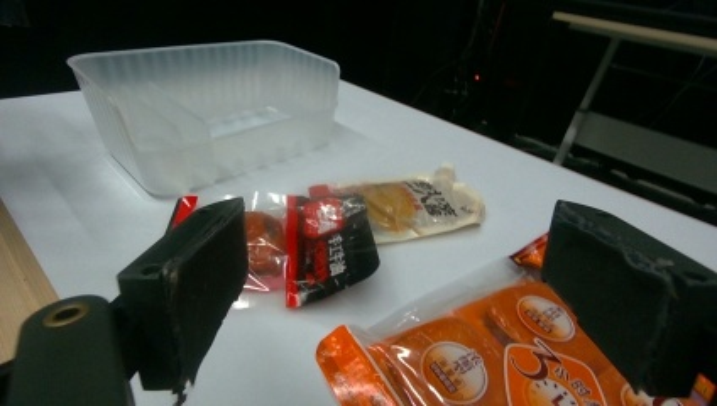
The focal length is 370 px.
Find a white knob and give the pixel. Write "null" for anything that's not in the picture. null
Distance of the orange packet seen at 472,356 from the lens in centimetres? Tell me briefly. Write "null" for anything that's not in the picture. About 20.3 centimetres.
